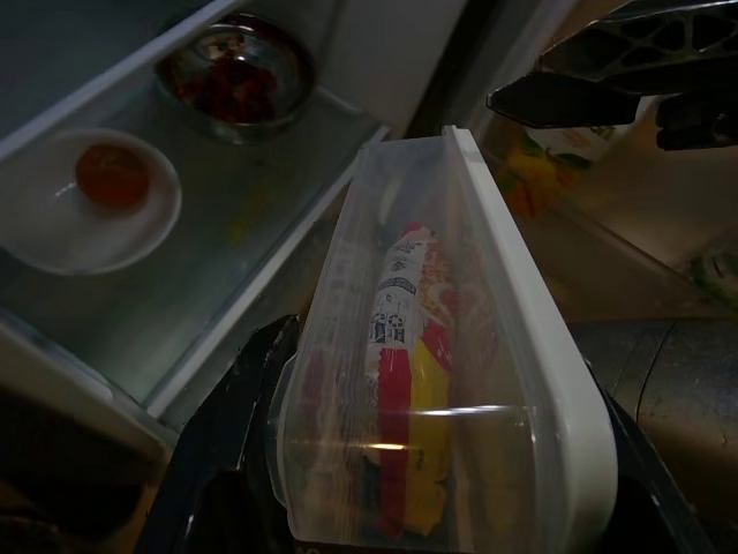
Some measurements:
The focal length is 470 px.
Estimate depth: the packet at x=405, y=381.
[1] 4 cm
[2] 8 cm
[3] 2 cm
2
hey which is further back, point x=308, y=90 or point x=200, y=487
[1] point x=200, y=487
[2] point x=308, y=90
2
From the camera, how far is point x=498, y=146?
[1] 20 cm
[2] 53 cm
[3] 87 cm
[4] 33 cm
2
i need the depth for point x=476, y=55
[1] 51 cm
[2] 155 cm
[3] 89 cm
1
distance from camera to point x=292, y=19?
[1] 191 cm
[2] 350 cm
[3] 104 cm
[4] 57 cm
4
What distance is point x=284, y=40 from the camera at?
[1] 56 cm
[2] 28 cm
1
